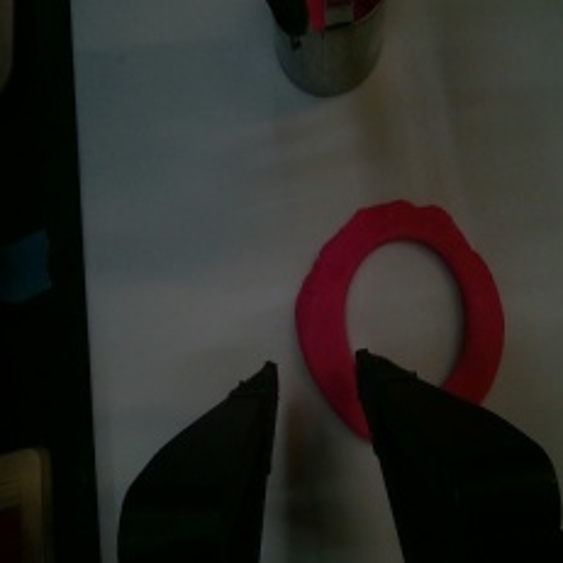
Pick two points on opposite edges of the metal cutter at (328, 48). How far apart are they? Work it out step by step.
Real span ≈ 5.2 cm
Opposite edges: (276, 48), (378, 48)
Apparent span = 378 - 276 = 102 px
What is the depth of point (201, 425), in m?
0.096
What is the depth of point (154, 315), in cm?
18.7
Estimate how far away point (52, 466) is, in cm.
17.8
